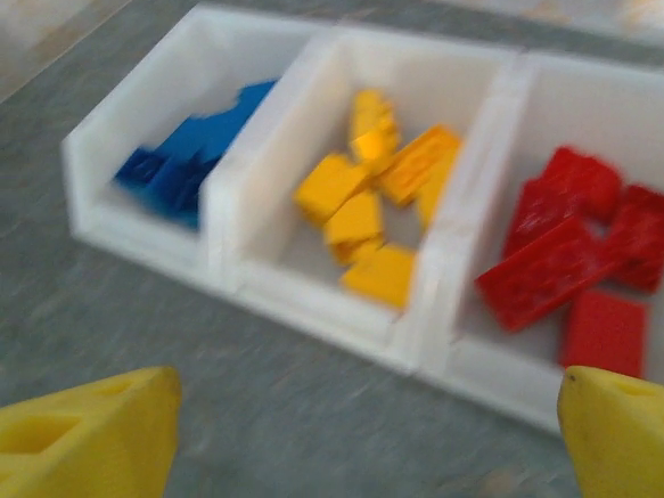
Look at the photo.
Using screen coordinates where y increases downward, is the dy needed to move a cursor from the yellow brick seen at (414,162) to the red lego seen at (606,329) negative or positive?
positive
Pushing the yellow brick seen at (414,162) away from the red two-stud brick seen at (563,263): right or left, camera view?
left
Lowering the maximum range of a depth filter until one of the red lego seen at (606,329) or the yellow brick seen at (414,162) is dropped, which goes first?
the yellow brick
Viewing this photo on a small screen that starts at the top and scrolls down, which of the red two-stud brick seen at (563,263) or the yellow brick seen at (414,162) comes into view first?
the yellow brick
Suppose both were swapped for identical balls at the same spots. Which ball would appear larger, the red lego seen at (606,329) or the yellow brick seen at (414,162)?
the red lego
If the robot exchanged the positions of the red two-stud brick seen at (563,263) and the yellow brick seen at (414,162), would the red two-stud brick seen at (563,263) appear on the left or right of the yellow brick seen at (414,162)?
left
